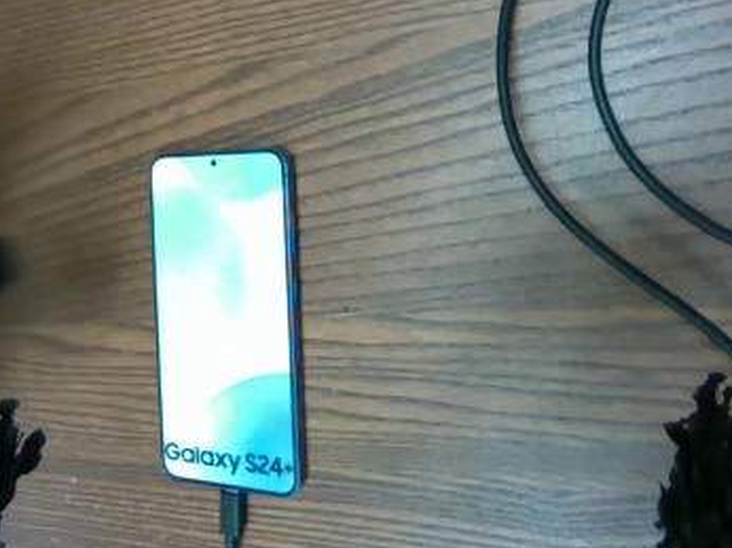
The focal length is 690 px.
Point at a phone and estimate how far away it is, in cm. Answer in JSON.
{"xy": [221, 193], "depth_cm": 32.2}
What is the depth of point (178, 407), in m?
0.333
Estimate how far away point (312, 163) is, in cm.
31.4
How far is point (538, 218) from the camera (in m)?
0.278
